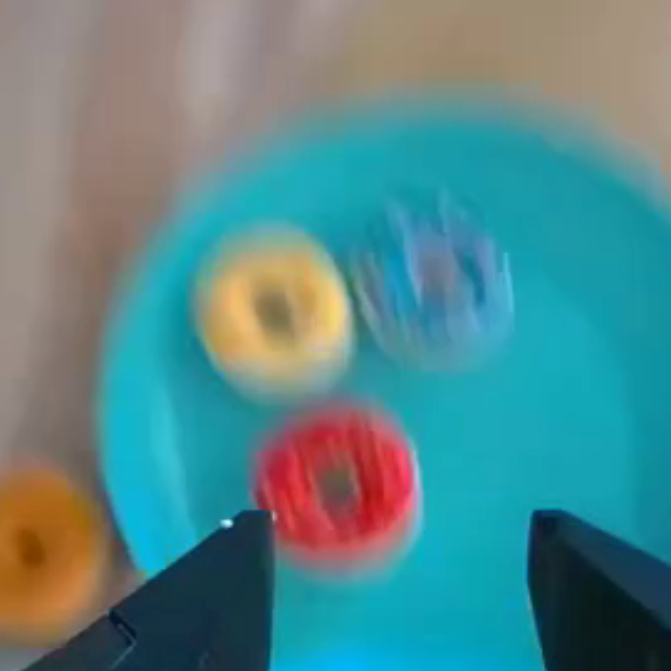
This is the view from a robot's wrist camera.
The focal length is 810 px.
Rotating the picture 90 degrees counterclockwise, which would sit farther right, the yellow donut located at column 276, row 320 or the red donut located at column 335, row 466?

the red donut

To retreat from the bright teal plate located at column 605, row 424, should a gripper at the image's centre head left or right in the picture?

left

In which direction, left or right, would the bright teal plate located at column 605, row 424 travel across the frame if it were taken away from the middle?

right

